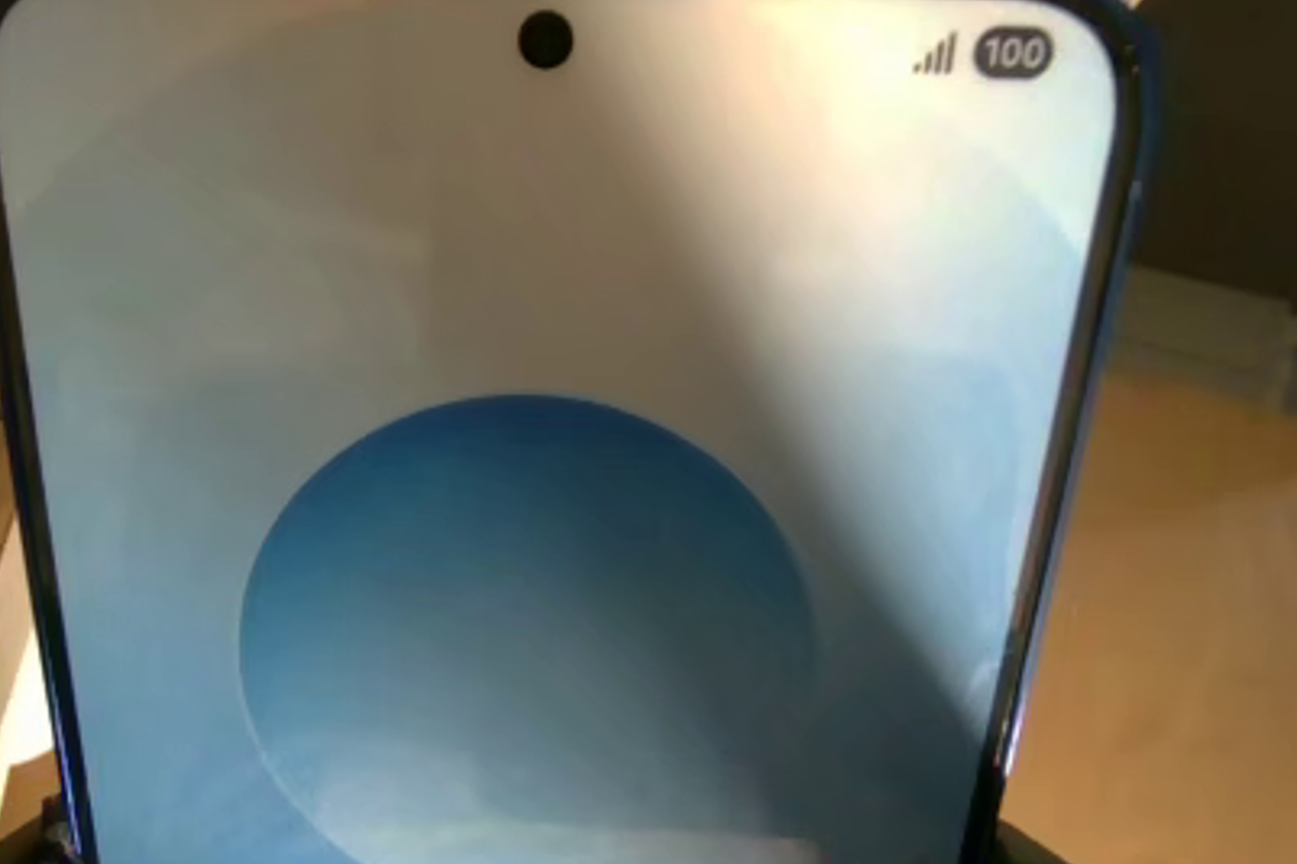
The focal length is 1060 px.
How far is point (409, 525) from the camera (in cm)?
7.8
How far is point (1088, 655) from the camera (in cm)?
75.1
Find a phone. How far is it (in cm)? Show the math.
Location: (554, 263)
Endpoints: (21, 512), (1059, 512)
Size in the image = 1059 - 21 = 1038 px
Real size ≈ 7.6 cm
Depth = focal length × real size / size in the image = 1060 × 7.6 / 1038 = 7.8 cm
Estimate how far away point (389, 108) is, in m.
0.067
